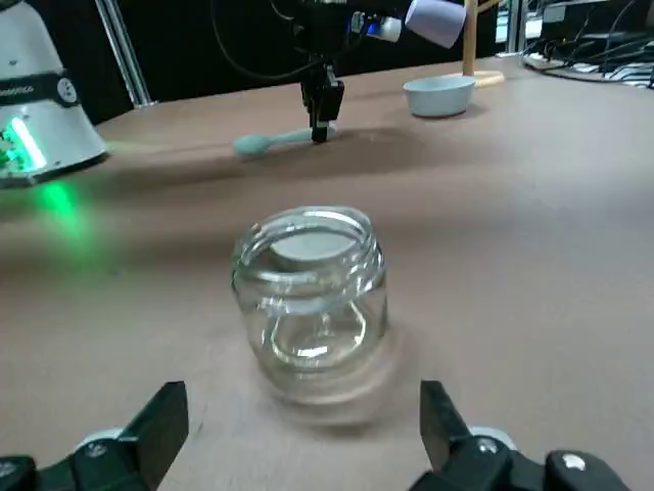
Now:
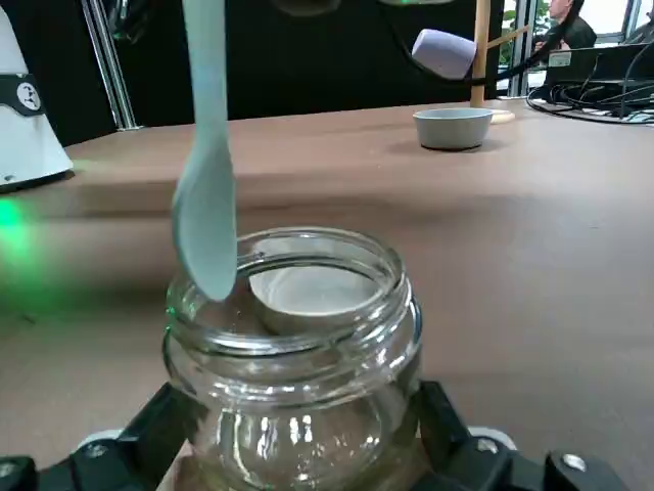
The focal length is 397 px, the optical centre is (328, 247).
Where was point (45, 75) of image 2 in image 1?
[66, 61]
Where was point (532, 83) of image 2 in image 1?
[532, 33]
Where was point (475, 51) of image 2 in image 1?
[465, 17]
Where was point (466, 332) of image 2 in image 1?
[419, 269]
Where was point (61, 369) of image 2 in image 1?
[149, 304]
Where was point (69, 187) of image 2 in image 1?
[109, 171]
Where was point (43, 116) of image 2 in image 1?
[79, 106]
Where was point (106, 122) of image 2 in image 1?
[124, 100]
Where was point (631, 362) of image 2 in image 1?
[521, 282]
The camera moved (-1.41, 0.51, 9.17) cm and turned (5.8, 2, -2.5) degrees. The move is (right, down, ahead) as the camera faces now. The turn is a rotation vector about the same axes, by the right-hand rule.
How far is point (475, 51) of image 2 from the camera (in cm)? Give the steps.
Same point in image 1: (465, 17)
Lens distortion: small
Corrected for the turn = (465, 17) rotated by (-5.8, -2, 2.5) degrees = (452, 75)
Disparity in y = 75 - 51 = 24 px
Pixels from centre = 75 - 247 = -172 px
Depth = (focal length * move down - pixels from centre * move ahead) / disparity = (397 * 0.51 - (-172) * 9.17) / 24 = (202.47 - (-1577.24)) / 24 = 1779.71 / 24 = 74.2 cm
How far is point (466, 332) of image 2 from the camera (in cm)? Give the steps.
Same point in image 1: (419, 269)
Lens distortion: small
Corrected for the turn = (419, 269) rotated by (-5.8, -2, 2.5) degrees = (404, 313)
Disparity in x = 404 - 466 = -62 px
Pixels from centre = 404 - 328 = 76 px
Depth = (focal length * move right - pixels from centre * move ahead) / disparity = (397 * (-1.41) - 76 * 9.17) / (-62) = (-559.77 - 696.92) / (-62) = -1256.69 / (-62) = 20.3 cm
